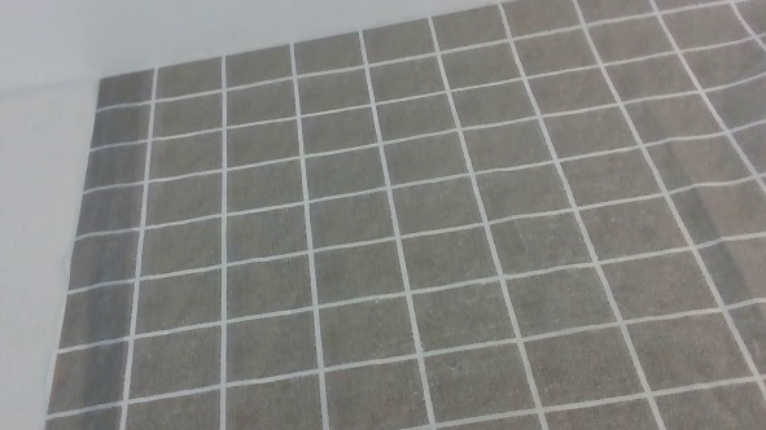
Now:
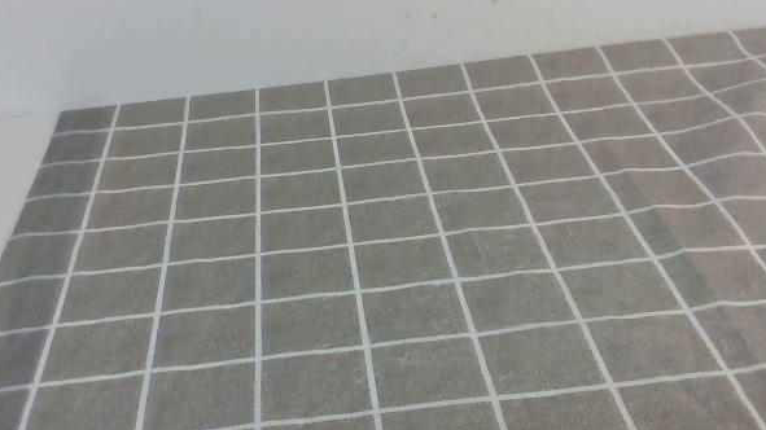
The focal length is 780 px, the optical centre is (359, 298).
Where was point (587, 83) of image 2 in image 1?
[630, 25]
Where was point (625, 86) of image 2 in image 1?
[670, 28]
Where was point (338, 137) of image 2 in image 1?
[378, 105]
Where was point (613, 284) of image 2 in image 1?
[653, 279]
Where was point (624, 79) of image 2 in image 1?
[668, 20]
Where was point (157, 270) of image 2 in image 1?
[218, 271]
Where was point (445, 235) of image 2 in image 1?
[488, 224]
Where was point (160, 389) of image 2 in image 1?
[236, 404]
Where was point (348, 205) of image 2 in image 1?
[392, 189]
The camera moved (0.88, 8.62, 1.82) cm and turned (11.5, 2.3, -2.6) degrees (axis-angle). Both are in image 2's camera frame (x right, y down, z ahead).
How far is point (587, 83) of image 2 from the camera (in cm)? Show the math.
Same point in image 1: (630, 25)
Lens distortion: small
With the camera's turn undone = (630, 25) rotated by (-11.5, -2.3, 2.6) degrees = (592, 205)
Shift in y = 205 − 83 = 122 px
Pixels from centre = 205 − 298 = -93 px
Depth = (focal length × move down − pixels from centre × move ahead) / shift = (780 × 8.62 − (-93) × 1.82) / 122 = (6723.6 − (-169.26)) / 122 = 6892.86 / 122 = 56.5 cm
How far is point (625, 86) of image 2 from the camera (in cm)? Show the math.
Same point in image 1: (670, 28)
Lens distortion: small
With the camera's turn undone = (670, 28) rotated by (-11.5, -2.3, 2.6) degrees = (629, 209)
Shift in y = 209 − 86 = 123 px
Pixels from centre = 209 − 298 = -89 px
Depth = (focal length × move down − pixels from centre × move ahead) / shift = (780 × 8.62 − (-89) × 1.82) / 123 = (6723.6 − (-161.98)) / 123 = 6885.58 / 123 = 56.0 cm
